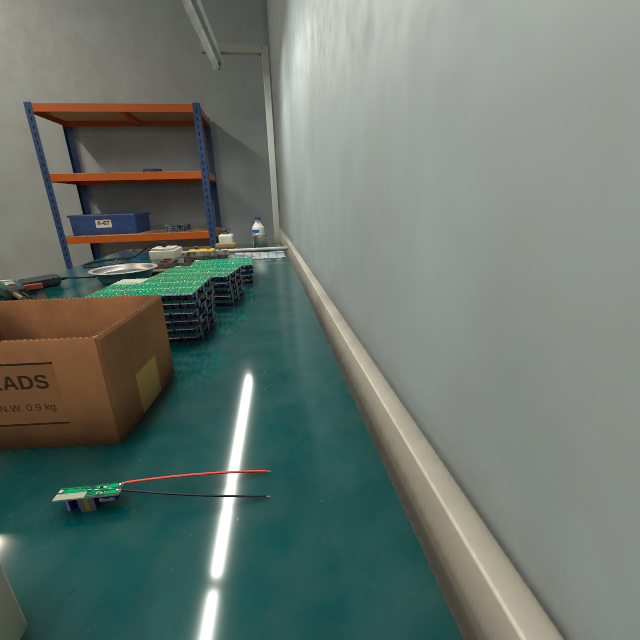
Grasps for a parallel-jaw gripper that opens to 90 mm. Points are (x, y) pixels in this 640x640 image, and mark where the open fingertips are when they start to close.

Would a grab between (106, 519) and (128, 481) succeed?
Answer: Yes

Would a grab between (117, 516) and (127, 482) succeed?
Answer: Yes

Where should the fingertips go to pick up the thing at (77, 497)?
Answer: [[86, 526], [137, 478]]

